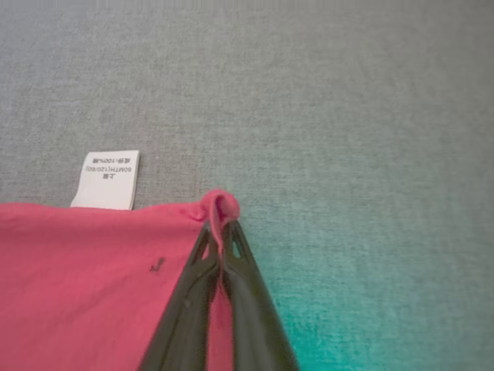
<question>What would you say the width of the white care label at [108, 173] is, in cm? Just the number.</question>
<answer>2.7</answer>
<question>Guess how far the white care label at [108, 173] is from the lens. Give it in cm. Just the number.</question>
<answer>11.8</answer>
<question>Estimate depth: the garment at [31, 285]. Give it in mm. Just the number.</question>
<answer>101</answer>
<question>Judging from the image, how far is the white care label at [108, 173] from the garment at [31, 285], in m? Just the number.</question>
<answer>0.056</answer>
